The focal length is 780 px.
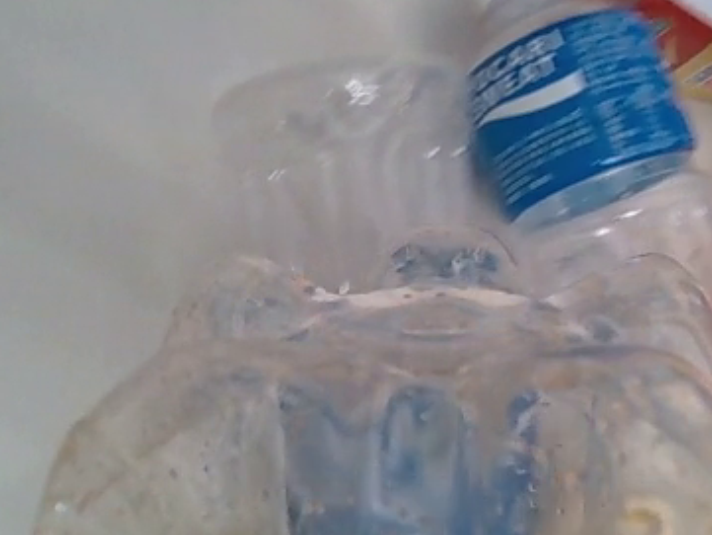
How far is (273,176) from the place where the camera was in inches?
9.34

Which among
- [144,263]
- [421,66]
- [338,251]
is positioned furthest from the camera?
[421,66]

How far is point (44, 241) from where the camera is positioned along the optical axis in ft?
0.687

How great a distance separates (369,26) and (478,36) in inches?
1.45

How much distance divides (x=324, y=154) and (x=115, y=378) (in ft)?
0.297

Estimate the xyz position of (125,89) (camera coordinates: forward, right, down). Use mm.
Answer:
(229, -65, -50)

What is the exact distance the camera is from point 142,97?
9.06 inches

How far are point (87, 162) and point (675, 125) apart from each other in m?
0.165

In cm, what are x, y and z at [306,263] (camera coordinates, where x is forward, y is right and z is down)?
(23.4, -1.4, -0.1)

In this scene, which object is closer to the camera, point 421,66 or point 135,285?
point 135,285

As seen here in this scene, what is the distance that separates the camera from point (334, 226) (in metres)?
0.239

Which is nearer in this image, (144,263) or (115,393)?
(115,393)

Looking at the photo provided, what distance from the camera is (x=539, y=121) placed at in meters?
0.219

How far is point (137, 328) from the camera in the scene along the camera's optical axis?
0.211 metres

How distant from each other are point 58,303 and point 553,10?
161 millimetres

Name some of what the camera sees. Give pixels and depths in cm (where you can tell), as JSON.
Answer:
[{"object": "blue-labelled bottle", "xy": [578, 117], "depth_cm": 21.4}, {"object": "clear bottle", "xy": [421, 500]}]

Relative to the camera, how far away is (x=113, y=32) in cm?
23.3

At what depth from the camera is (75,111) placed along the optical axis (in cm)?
22.2
